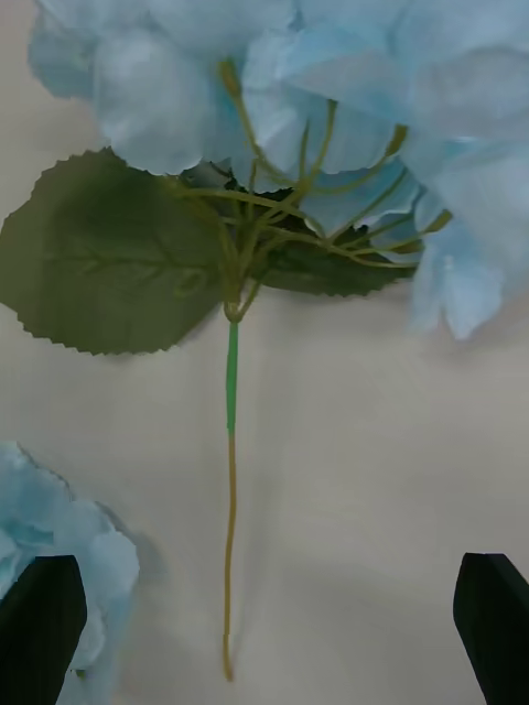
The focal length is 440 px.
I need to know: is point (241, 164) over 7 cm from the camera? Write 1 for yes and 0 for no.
1

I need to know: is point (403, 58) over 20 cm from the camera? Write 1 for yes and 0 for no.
0

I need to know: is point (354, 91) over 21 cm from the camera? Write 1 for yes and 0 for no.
0

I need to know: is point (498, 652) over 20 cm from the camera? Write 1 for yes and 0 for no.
0

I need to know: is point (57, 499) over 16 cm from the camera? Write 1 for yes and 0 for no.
1

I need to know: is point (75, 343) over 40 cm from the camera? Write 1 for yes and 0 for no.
0

